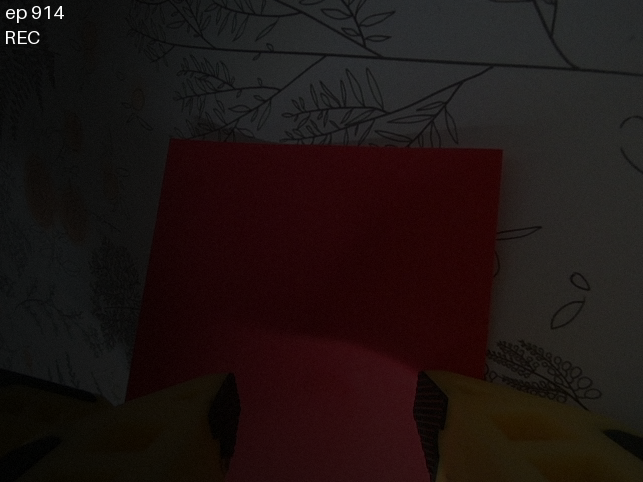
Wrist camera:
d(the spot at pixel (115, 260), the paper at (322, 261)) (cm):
11.7
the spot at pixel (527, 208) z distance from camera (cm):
7.5
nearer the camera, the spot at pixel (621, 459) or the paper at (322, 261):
spot at pixel (621, 459)
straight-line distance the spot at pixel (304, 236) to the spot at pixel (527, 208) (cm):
5.3
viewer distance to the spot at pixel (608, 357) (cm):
7.1
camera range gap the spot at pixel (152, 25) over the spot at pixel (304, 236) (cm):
3.0
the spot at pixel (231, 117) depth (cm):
11.8
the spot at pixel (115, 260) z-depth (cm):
17.4
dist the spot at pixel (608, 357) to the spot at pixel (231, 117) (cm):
11.0
